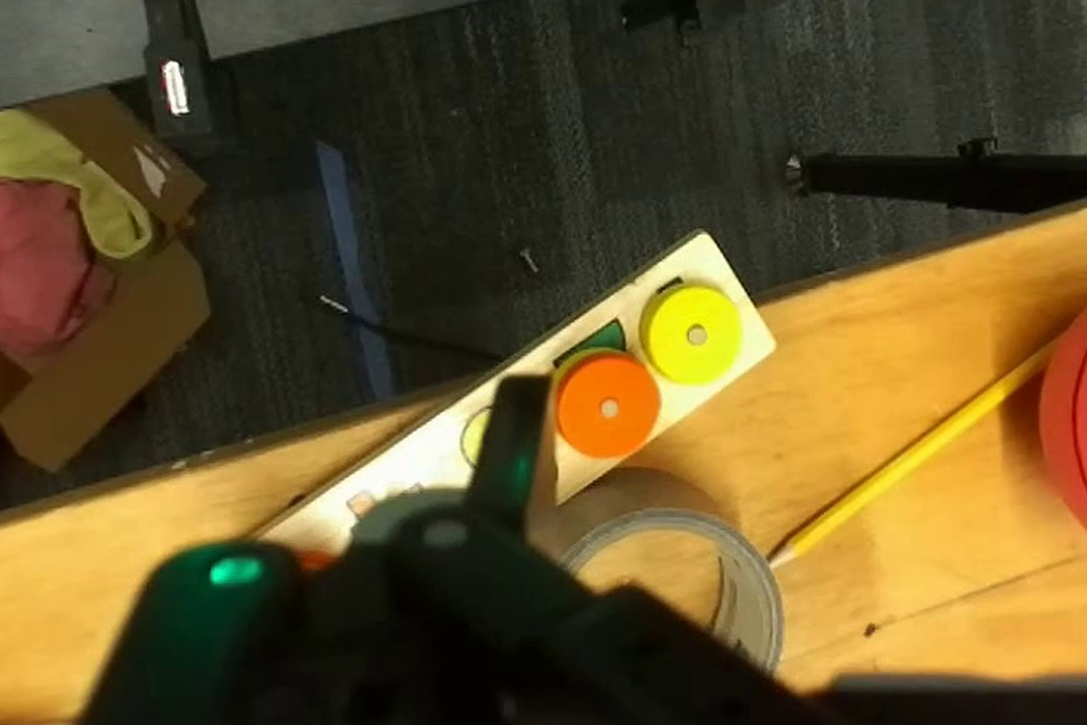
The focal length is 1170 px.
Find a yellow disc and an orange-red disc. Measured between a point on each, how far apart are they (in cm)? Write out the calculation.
Yellow disc: pixel (690, 332), depth ≈ 41.6 cm
Orange-red disc: pixel (605, 404), depth ≈ 39.7 cm
Difference across the image ≈ 3.7 cm
Depth difference = 41.6 − 39.7 = 1.9 cm
Distance = √(difference across the image² + depth difference²) = √(3.7² + 1.9²) = 4.2 cm
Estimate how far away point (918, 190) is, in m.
1.06
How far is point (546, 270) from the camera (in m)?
1.29
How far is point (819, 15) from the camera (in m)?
1.35
